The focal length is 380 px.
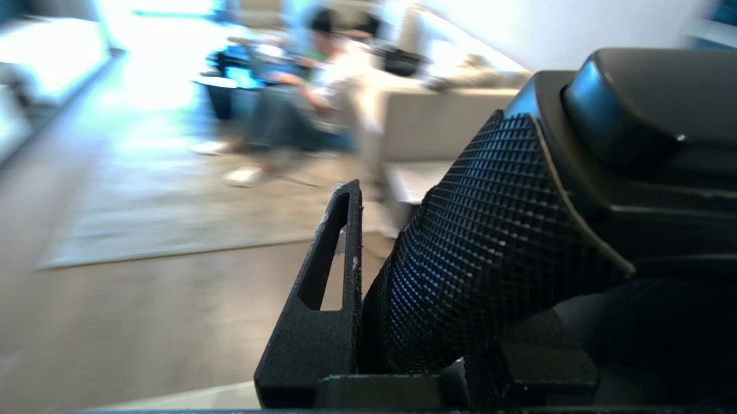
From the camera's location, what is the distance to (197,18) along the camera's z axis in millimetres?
4379

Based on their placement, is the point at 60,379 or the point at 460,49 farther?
the point at 460,49

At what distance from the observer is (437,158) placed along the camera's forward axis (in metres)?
2.18

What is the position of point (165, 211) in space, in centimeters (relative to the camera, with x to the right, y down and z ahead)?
(-111.7, 0.5, 203.6)

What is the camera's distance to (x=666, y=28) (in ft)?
4.31

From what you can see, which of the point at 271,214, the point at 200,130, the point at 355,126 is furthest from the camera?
the point at 200,130

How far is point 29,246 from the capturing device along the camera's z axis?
1760 mm

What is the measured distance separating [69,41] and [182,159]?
68.62 inches

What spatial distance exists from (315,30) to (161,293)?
5.421ft

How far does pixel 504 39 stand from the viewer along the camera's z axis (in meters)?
2.20

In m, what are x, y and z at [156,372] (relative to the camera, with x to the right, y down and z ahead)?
(-0.775, 0.592, 1.344)

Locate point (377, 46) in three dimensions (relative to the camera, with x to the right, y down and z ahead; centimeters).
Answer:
(6.8, -131.1, 296.4)

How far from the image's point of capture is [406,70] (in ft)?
8.91

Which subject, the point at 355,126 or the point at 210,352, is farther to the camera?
the point at 355,126

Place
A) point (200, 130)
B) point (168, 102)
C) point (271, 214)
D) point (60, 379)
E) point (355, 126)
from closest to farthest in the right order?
point (60, 379) < point (271, 214) < point (355, 126) < point (200, 130) < point (168, 102)

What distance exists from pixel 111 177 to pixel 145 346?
1304mm

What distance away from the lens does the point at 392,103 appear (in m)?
1.89

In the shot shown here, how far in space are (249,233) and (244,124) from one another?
0.72 m

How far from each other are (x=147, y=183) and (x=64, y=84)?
1.50 meters

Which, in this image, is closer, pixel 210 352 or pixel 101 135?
pixel 210 352

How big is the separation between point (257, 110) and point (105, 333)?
4.522 feet

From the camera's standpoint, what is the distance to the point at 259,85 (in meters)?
2.39

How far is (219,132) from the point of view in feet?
9.08
